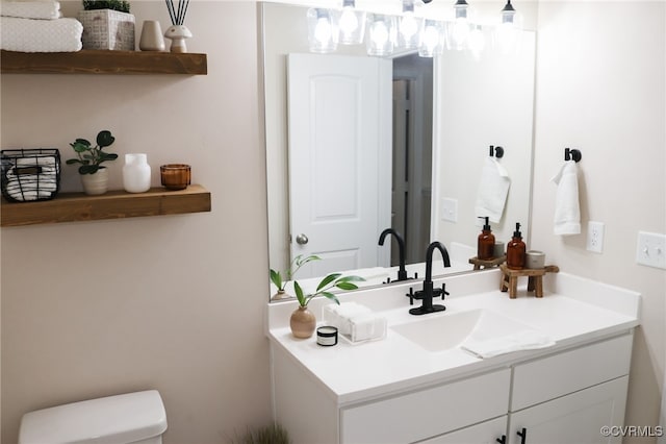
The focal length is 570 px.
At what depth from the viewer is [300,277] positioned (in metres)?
2.00

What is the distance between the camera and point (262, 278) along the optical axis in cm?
195

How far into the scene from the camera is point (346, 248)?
2.07 meters

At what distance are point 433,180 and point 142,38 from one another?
1.21 meters

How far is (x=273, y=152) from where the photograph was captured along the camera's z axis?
6.24 feet

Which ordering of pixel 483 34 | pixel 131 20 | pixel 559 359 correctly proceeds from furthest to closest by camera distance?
pixel 483 34
pixel 559 359
pixel 131 20

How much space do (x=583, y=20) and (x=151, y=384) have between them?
206cm

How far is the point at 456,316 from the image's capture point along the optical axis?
2.12 meters

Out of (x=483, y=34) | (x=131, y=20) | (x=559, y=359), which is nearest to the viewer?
(x=131, y=20)

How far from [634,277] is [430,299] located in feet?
2.49

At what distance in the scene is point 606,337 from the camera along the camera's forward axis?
6.72 feet

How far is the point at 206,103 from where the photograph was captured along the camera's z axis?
5.88 ft

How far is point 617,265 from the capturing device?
84.9 inches

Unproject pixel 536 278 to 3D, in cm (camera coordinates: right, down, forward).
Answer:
(84, 23, 234)

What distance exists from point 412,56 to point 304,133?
0.53 m

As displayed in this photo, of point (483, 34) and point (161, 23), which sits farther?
point (483, 34)

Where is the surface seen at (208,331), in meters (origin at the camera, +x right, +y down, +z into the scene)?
(-0.42, 0.37, 1.90)

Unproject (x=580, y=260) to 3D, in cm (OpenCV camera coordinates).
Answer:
(100, 15, 230)

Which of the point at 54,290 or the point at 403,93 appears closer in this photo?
the point at 54,290

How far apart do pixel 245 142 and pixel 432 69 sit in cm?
80

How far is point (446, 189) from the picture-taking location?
2.32 m

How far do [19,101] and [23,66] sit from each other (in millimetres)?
161
